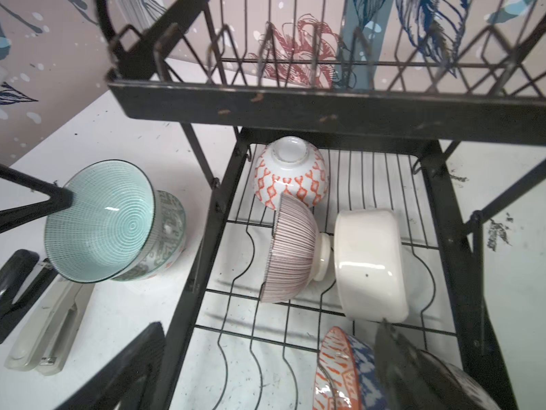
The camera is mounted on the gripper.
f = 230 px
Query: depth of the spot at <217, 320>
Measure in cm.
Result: I'd say 28.2 centimeters.
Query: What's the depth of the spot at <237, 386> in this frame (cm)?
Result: Looks like 24.7 centimeters.
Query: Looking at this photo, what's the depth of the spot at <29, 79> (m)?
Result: That's 0.482 meters.
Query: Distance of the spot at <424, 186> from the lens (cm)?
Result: Somewhere near 35.7 centimeters.
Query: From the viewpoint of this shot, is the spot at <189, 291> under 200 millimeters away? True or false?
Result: False
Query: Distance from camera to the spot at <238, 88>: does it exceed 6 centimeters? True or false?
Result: True
